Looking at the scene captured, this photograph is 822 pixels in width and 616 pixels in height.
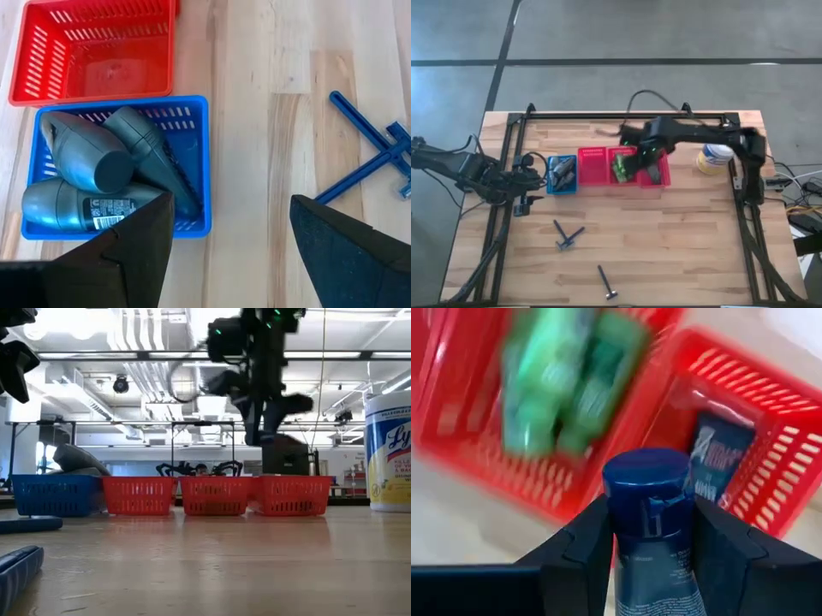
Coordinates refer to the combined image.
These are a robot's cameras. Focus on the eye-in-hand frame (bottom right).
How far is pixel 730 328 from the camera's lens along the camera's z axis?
19.0 centimetres

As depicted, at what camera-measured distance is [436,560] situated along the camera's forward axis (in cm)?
25.9

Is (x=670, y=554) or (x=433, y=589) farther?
(x=670, y=554)

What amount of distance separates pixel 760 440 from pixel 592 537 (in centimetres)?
17.9

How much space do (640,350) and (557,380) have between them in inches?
2.28

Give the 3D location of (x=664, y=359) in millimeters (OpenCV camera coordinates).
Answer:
(31, -65, 177)

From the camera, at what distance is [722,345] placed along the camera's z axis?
15.4 cm

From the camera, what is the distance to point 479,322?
0.177 m

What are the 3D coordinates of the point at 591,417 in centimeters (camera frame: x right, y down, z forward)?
(-1.6, -2.9, 18.6)

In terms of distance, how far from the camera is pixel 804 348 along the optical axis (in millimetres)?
189

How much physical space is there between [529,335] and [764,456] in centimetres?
17.5

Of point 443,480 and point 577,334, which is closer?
point 577,334

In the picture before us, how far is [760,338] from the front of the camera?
0.190 metres

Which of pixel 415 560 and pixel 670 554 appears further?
pixel 415 560

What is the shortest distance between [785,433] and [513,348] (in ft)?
0.607

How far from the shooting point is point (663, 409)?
205 mm

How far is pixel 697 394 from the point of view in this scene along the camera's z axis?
0.659ft
